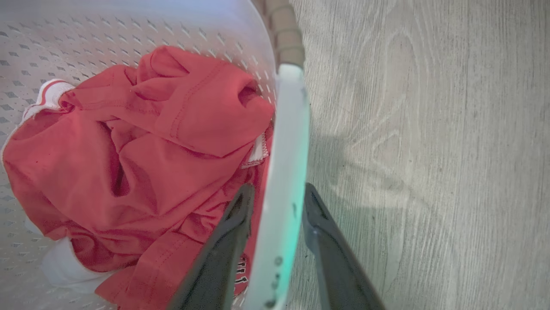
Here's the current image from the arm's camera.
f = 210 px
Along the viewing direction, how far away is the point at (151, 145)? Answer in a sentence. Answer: The camera is 14.8 centimetres from the point at (151, 145).
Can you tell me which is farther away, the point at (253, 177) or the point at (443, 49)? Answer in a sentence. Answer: I think the point at (443, 49).
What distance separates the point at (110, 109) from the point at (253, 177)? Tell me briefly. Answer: roughly 11.7 centimetres
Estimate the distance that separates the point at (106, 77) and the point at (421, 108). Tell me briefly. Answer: roughly 29.1 centimetres
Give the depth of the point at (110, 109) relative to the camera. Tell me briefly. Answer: Roughly 15.5 centimetres from the viewpoint.
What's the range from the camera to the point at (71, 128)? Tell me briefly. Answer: Around 18.5 centimetres.
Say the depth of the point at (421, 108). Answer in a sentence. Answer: Its depth is about 21.5 centimetres.
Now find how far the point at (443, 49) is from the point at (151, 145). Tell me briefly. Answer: Straight line: 29.4 centimetres.
